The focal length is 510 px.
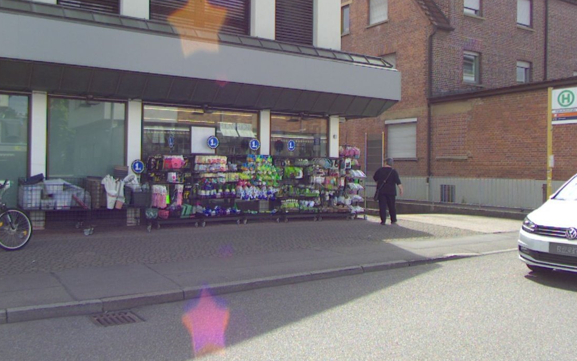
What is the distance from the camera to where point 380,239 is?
33.2 feet

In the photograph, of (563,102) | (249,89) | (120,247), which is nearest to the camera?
(120,247)

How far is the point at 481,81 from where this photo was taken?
24.4 metres

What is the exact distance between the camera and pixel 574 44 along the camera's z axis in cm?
2908

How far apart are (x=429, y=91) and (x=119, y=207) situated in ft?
52.0

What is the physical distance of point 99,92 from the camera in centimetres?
987

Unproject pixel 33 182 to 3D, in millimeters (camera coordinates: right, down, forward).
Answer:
(-4620, 46, 8811)

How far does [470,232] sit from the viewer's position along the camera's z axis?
11791mm

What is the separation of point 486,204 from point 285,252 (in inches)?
495

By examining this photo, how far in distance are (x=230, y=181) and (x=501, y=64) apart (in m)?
18.6

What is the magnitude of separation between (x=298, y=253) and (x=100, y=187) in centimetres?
388

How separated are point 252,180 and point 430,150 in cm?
1266

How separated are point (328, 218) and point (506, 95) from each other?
416 inches

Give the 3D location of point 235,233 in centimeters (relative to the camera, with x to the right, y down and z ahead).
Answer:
(-104, 99, 990)

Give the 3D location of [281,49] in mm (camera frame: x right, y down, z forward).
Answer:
(-164, -2793, 11421)

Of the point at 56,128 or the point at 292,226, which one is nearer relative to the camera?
the point at 56,128

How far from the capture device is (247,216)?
465 inches

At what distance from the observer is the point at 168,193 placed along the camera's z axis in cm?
1059

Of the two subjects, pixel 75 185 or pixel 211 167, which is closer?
pixel 75 185

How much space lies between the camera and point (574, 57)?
29.1 m

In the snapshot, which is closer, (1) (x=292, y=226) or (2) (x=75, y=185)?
(2) (x=75, y=185)

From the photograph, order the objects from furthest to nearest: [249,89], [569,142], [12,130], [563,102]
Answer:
[569,142], [563,102], [249,89], [12,130]

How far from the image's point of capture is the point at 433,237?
1073cm
